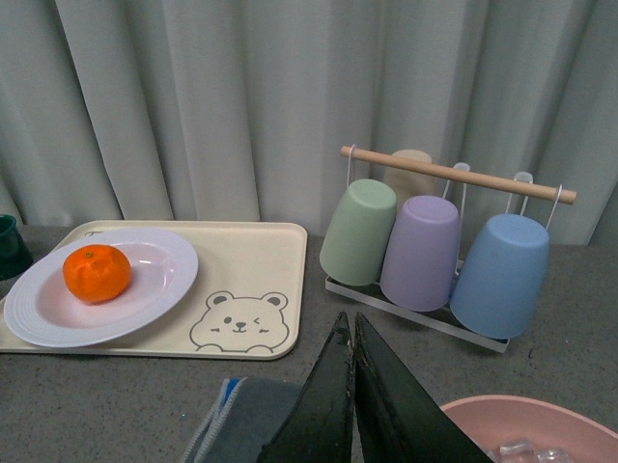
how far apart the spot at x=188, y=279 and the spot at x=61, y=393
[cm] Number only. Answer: 17.7
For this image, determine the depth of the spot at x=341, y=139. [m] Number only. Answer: 0.537
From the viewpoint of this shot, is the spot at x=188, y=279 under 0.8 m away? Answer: yes
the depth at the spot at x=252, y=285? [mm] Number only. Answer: 524
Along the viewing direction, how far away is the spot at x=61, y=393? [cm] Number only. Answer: 38.9
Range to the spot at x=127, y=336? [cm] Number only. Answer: 44.6
